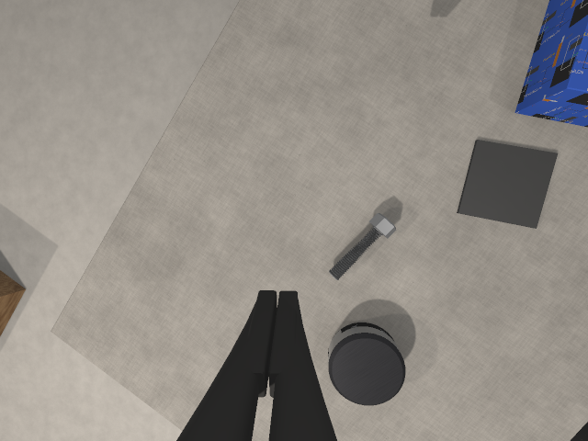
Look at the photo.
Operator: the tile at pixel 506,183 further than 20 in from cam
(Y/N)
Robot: N
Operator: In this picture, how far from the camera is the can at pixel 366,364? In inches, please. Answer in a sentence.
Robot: The depth of the can at pixel 366,364 is 11.7 in.
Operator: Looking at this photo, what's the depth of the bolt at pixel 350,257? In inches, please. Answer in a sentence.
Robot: The bolt at pixel 350,257 has a depth from the camera of 12.2 in.
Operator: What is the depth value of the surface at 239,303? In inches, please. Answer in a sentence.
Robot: The surface at 239,303 is at a depth of 13.7 in.
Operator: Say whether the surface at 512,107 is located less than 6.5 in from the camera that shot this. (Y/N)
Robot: N
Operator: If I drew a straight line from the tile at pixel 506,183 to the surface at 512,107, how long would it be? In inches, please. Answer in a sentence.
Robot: The tile at pixel 506,183 and the surface at 512,107 are 3.3 in apart.
